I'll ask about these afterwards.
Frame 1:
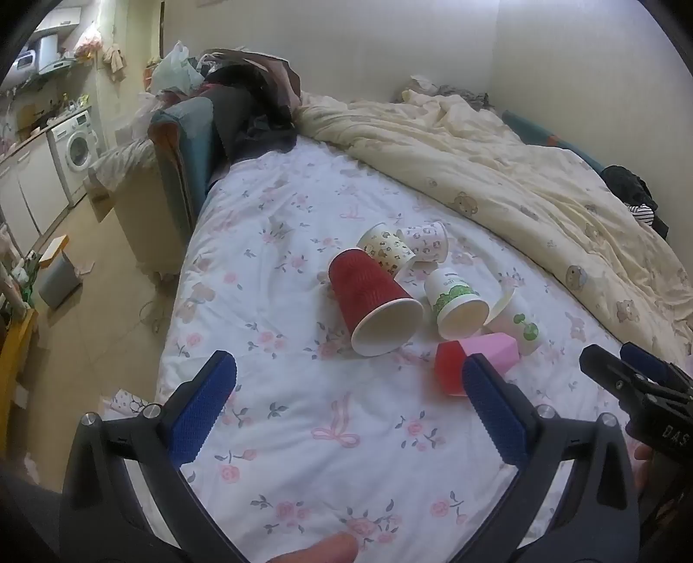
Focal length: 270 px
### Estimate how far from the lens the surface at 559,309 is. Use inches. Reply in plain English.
The camera sees the surface at 559,309 at a depth of 14.4 in.

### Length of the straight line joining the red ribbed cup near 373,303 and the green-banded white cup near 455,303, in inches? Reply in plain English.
Measured point to point, the red ribbed cup near 373,303 and the green-banded white cup near 455,303 are 4.1 in apart.

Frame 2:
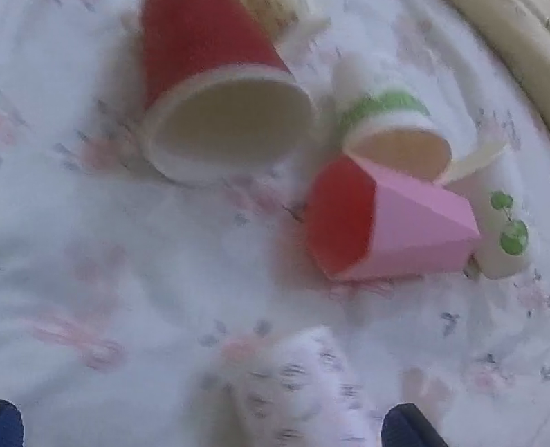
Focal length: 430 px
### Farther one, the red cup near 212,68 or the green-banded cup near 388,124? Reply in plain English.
Seen from the camera, of the red cup near 212,68 and the green-banded cup near 388,124 the further one is the green-banded cup.

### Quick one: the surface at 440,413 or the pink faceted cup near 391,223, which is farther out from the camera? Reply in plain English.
Comparing how far the pink faceted cup near 391,223 and the surface at 440,413 are from the camera, the farther is the surface at 440,413.

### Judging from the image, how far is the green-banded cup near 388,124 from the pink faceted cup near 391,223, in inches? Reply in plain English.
Measured point to point, the green-banded cup near 388,124 and the pink faceted cup near 391,223 are 2.3 in apart.

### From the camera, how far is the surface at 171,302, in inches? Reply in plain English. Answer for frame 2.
In camera coordinates, the surface at 171,302 has a depth of 8.3 in.

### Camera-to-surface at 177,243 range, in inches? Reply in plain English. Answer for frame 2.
The distance between the lens and the surface at 177,243 is 8.8 in.

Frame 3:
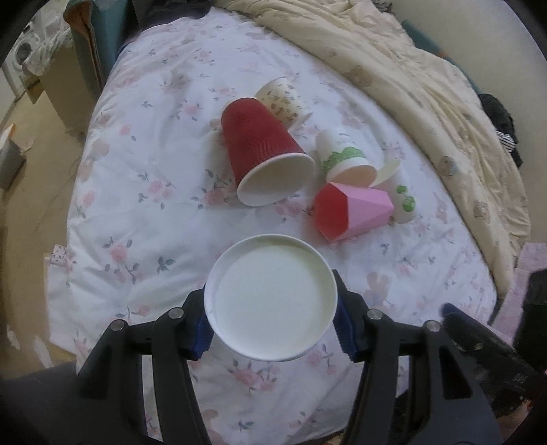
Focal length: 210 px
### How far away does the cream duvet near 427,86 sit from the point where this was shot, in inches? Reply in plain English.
The cream duvet near 427,86 has a depth from the camera of 18.1 in.

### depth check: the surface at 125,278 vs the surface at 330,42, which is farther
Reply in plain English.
Seen from the camera, of the surface at 125,278 and the surface at 330,42 the further one is the surface at 330,42.

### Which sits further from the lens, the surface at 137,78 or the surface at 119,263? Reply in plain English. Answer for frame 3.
Depth comparison of the surface at 119,263 and the surface at 137,78: the farther is the surface at 137,78.

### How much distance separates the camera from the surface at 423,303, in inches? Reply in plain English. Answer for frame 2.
The surface at 423,303 lies at roughly 10.4 in from the camera.

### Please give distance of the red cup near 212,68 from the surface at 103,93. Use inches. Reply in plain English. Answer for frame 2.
Straight-line distance, the red cup near 212,68 to the surface at 103,93: 3.9 in.

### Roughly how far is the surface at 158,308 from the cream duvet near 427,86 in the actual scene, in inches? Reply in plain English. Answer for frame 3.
Between the surface at 158,308 and the cream duvet near 427,86, the distance is 34.6 in.

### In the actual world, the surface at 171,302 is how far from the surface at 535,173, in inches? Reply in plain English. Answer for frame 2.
A string stretched from the surface at 171,302 to the surface at 535,173 would measure 13.9 in.

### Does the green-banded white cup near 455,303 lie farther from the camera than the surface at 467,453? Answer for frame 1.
Yep.

